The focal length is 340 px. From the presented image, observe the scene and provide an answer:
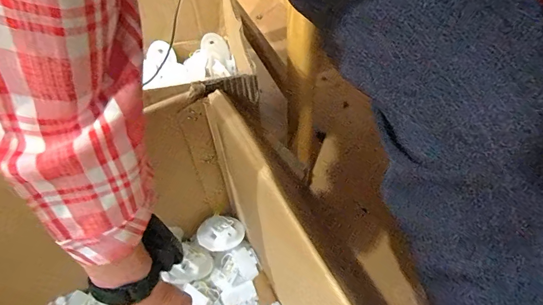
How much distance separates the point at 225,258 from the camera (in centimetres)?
51.1

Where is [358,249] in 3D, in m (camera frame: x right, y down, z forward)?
(0.143, 0.159, 0.560)

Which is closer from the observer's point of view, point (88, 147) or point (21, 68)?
point (21, 68)

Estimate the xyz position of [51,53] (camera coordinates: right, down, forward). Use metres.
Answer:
(-0.102, -0.046, 0.160)

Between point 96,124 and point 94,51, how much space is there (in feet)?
0.156

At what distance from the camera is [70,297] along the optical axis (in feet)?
1.545

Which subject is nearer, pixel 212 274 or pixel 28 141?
pixel 28 141

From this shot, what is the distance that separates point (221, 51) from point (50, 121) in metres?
0.492

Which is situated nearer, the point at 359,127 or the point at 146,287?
the point at 146,287

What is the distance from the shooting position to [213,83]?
0.354 meters

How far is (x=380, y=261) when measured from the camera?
54.5 cm

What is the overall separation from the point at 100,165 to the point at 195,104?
14.6cm

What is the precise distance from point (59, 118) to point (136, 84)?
0.046 m

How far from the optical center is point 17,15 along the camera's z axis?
0.460 ft

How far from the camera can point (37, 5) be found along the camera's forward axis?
138 mm

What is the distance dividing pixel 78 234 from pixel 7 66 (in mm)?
140

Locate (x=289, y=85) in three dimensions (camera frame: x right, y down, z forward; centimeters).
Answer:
(2.8, -10.7, 54.6)

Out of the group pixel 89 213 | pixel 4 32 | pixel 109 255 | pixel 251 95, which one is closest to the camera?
pixel 4 32

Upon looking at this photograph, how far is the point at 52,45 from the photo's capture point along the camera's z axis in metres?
0.156

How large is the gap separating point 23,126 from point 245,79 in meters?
0.214

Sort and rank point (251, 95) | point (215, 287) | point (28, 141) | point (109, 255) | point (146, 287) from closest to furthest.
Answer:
point (28, 141)
point (109, 255)
point (146, 287)
point (251, 95)
point (215, 287)

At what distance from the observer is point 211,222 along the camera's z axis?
0.503m

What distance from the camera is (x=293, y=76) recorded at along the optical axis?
1.793ft
